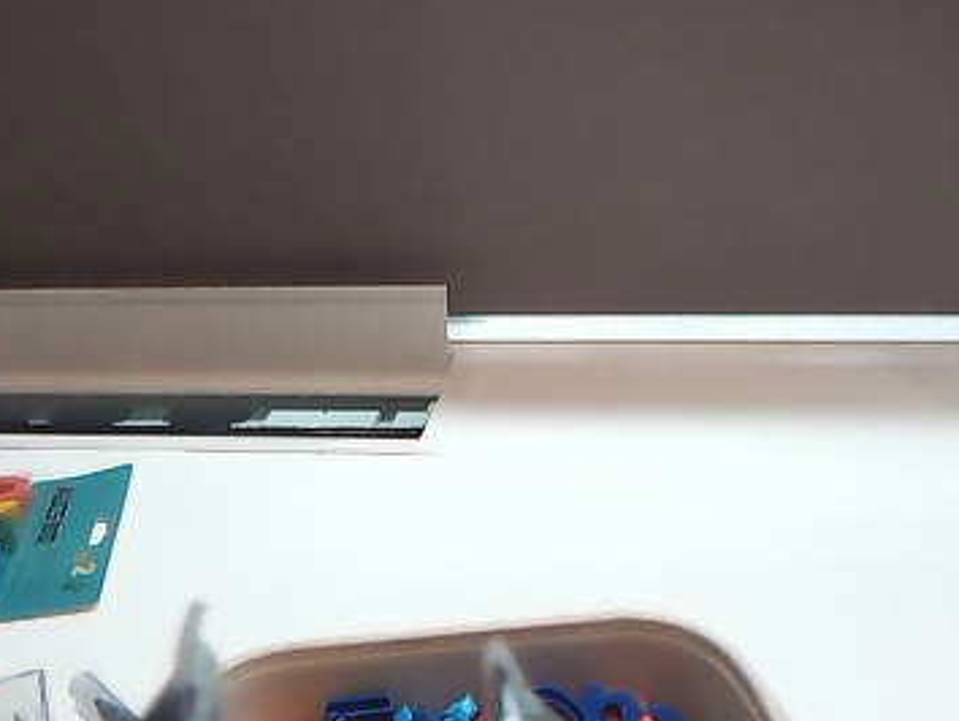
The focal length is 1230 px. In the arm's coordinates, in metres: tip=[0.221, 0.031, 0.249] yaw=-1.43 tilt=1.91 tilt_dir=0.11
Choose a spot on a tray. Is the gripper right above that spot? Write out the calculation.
Tray: pixel (730, 676)
Going straight down, the gripper lands: below the picture
Error right in the picture ≈ 0.076 m
Error up in the picture ≈ 0.268 m
Picture right, in the arm's axes = (cos(yaw), sin(yaw)) = (cos(-1.43), sin(-1.43)) = (0.140, -0.990)
Picture up, in the arm's axes = (-sin(yaw), cos(yaw)) = (0.990, 0.140)
Move = error right × picture right + error up × picture up = 0.076 × (0.140, -0.990) + 0.268 × (0.990, 0.140) = (0.276, -0.038) m
Goal = tip + move = (0.221, 0.031) + (0.276, -0.038) = (0.497, -0.007) m
Distance to move = √(0.276² + (-0.038)²) = 0.279 m
Lined up (within 0.02 m)? 0.279 ≥ 0.02, so no
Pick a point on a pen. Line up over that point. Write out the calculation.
Pen: pixel (96, 706)
Going straight down, the gripper lands: below the picture
Error right in the picture ≈ -0.121 m
Error up in the picture ≈ 0.257 m
Picture right, in the arm's axes = (cos(yaw), sin(yaw)) = (cos(-1.43), sin(-1.43)) = (0.140, -0.990)
Picture up, in the arm's axes = (-sin(yaw), cos(yaw)) = (0.990, 0.140)
Move = error right × picture right + error up × picture up = -0.121 × (0.140, -0.990) + 0.257 × (0.990, 0.140) = (0.237, 0.156) m
Goal = tip + move = (0.221, 0.031) + (0.237, 0.156) = (0.458, 0.187) m
Distance to move = √(0.237² + 0.156²) = 0.284 m
Lined up to begin with (within 0.02 m)? 0.284 ≥ 0.02, so no
